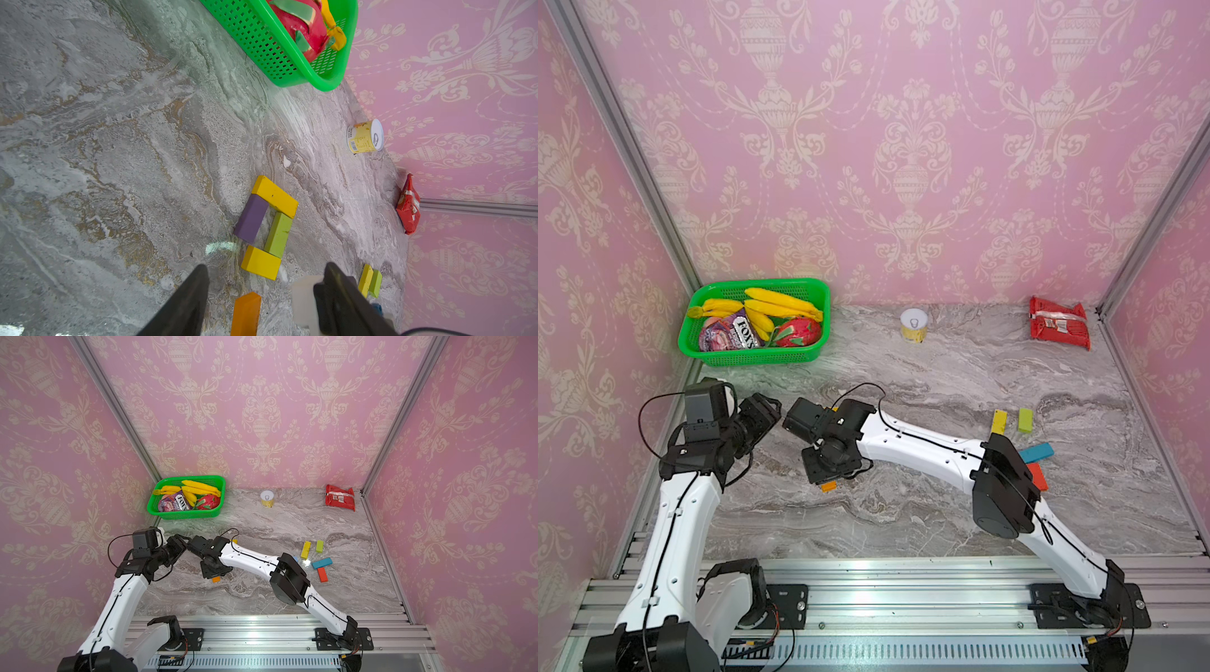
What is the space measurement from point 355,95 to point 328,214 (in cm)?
34.3

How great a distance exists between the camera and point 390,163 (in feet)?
2.252

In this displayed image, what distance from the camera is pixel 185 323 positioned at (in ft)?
0.236

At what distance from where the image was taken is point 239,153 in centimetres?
28.0

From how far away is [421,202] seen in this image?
82.3 cm

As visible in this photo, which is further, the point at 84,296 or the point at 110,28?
the point at 110,28

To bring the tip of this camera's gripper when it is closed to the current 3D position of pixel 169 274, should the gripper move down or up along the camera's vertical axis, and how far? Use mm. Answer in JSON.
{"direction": "down", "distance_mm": 64}

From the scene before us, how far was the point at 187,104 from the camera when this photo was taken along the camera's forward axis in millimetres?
236

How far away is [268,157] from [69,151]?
23.1cm

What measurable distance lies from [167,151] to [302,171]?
241 mm

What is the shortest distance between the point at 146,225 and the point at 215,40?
0.790 ft

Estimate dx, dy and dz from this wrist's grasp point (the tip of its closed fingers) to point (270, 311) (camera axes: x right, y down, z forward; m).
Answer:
(0.005, 0.164, 0.201)

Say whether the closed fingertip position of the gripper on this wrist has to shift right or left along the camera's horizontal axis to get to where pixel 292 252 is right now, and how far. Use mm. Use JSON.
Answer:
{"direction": "right", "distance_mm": 46}

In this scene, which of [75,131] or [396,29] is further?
[396,29]

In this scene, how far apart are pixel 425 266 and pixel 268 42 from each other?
0.939 m

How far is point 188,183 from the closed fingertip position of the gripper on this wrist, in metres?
0.168

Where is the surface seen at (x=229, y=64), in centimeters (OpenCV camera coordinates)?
(-5.5, -13.9, 27.9)

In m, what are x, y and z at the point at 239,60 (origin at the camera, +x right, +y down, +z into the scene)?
(-0.043, -0.150, 0.290)

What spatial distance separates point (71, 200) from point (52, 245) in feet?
0.115

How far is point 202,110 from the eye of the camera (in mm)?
248

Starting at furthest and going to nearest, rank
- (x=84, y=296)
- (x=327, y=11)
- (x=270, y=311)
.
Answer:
(x=327, y=11) > (x=270, y=311) > (x=84, y=296)

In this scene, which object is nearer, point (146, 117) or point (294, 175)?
point (146, 117)

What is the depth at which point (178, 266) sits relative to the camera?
0.217 metres

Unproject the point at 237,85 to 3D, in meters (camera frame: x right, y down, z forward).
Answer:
(-0.044, -0.114, 0.286)

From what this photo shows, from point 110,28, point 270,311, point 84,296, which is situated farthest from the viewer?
point 270,311

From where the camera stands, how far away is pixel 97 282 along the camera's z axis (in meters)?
0.172

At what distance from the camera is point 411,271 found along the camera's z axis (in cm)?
75.6
